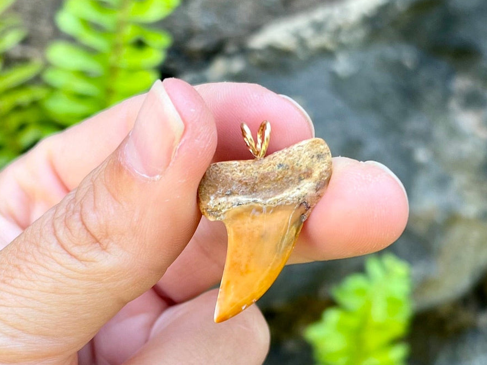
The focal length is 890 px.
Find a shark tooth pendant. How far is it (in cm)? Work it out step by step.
Pixel: (261, 211)
Edges: (221, 321), (294, 144)
Size in pixels = √((294 − 221)² + (321 − 144)²) = 191 px
Physical size ≈ 4.2 cm
Distance = focal length × physical size ÷ size in pixels = 890 × 4.2 ÷ 191 = 19.6 cm
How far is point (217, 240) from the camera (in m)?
0.248
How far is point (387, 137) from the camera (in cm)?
34.5
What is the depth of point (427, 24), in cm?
34.9
